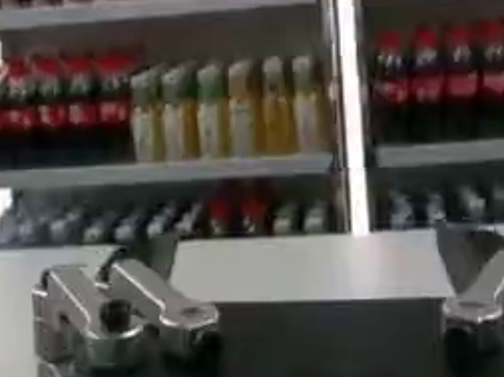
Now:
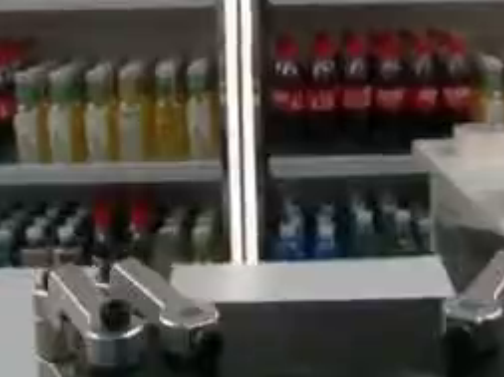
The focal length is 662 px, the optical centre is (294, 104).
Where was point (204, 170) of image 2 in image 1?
[313, 162]
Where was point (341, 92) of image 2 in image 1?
[446, 80]
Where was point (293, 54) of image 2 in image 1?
[396, 46]
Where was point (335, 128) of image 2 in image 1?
[442, 116]
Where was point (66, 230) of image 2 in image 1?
[183, 225]
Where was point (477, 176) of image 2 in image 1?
out of view
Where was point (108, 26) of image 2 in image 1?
[211, 31]
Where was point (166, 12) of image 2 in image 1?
[266, 14]
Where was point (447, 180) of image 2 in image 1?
out of view
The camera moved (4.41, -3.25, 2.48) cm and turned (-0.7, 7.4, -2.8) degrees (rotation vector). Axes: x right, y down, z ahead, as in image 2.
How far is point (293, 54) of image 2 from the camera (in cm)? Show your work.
In image 1: (396, 46)
Lens distortion: small
Corrected for the turn = (396, 46) rotated by (0.7, -7.4, 2.8) degrees = (313, 41)
Shift in x = 313 - 293 = 20 px
Pixels from centre = 313 - 294 = 19 px
Depth = (focal length * move right - pixels from centre * move ahead) / shift = (662 * 4.41 - 19 * 2.48) / 20 = (2919.42 - 47.12) / 20 = 2872.3 / 20 = 143.6 cm
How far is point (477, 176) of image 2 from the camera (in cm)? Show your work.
In image 1: out of view, so can't triangulate
Depth ~ 97.9 cm
